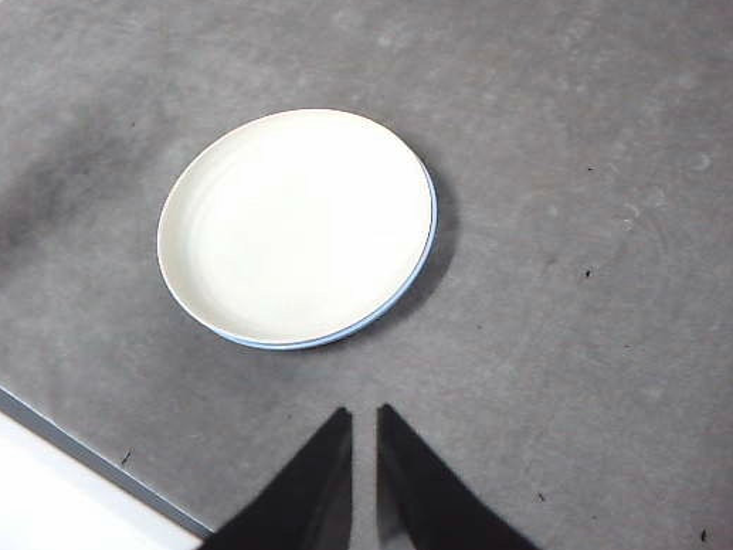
Would a ruler show the white plate near [298, 223] as wider than 500 mm? Return a boolean.
false

